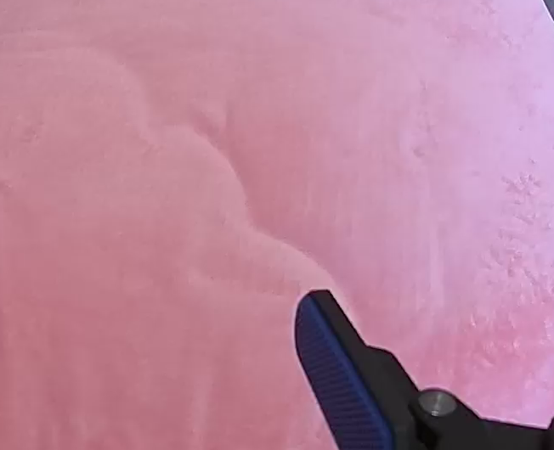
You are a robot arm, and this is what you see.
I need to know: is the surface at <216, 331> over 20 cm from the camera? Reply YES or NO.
YES
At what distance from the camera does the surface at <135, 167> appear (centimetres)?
48.3 cm
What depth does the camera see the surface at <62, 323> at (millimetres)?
404 mm
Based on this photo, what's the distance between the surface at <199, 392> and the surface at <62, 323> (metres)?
0.129 m
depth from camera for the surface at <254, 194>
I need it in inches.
18.9 in
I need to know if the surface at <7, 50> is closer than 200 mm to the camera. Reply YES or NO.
NO
